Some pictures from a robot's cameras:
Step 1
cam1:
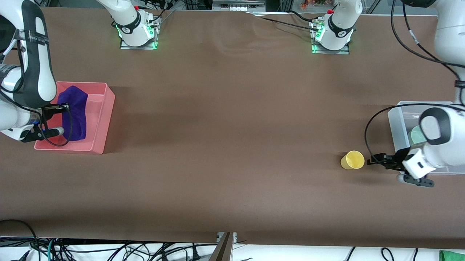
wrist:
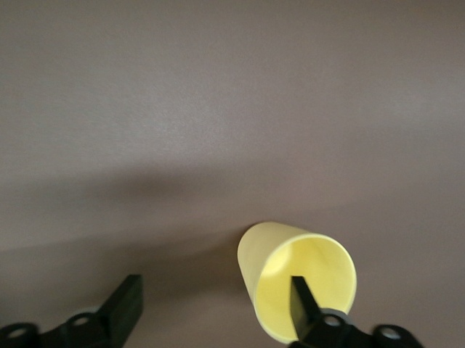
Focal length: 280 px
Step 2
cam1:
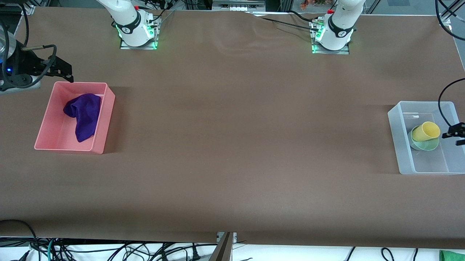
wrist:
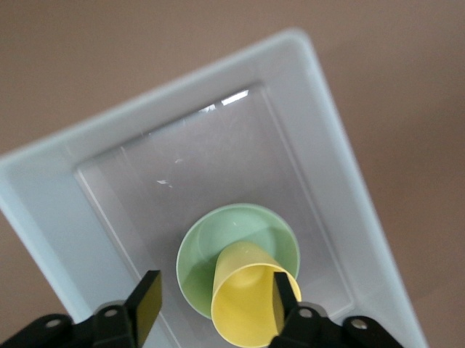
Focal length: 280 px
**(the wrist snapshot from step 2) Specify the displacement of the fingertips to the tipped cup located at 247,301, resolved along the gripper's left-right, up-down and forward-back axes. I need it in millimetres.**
23 mm to the right, 77 mm down, 118 mm forward

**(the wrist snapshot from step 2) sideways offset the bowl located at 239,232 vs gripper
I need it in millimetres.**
16 mm to the right

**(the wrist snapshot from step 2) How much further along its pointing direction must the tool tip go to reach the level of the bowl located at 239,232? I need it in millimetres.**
148 mm

